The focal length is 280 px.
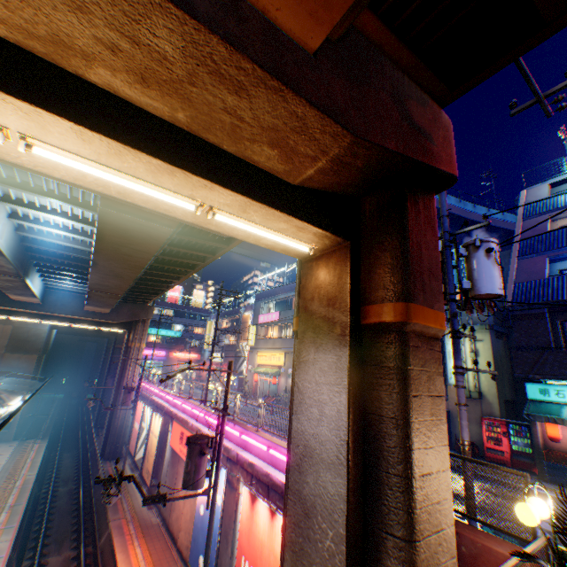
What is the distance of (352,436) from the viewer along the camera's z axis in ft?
15.6

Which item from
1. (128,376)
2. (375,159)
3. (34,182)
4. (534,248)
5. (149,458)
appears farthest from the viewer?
(128,376)

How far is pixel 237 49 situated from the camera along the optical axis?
296 centimetres

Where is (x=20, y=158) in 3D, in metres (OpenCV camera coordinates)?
(-3.65, -1.74, 3.94)

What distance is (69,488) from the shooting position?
23766 mm

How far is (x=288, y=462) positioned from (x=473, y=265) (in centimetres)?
705

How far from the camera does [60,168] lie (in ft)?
13.5

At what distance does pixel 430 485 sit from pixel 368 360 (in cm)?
206

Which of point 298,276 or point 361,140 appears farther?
point 298,276

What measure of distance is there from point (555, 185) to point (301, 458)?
24.3 m

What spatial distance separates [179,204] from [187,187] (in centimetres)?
38

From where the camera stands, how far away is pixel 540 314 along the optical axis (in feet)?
41.8

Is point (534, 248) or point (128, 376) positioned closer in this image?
point (534, 248)

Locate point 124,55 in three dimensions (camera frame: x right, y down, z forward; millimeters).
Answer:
(-1734, -2488, 3092)

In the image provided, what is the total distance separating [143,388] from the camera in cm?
3067

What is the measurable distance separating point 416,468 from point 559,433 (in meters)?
13.7

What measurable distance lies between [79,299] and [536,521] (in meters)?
33.8

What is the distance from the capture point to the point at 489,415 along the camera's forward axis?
15.7m

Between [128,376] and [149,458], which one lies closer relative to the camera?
[149,458]

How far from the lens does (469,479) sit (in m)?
6.67

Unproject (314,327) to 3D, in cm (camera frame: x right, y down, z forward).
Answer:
(65, 93, 599)

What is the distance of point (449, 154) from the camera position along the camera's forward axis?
5750 millimetres

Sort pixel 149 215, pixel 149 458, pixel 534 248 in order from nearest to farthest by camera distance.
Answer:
pixel 149 215
pixel 534 248
pixel 149 458
